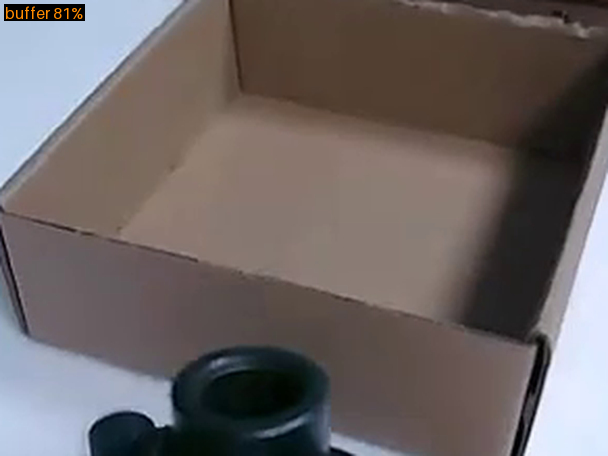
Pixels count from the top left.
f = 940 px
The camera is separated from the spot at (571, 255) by 9.5 inches.
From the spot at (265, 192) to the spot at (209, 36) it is 2.7 inches.
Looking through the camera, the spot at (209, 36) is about 14.6 inches away.
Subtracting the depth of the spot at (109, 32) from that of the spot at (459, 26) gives -3.5 inches.
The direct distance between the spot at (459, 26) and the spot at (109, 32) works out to 6.8 inches.
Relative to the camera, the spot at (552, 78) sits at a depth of 14.1 inches.
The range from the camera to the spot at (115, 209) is 12.7 inches.
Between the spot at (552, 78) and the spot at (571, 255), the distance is 5.3 inches.
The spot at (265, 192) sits 13.8 inches from the camera.
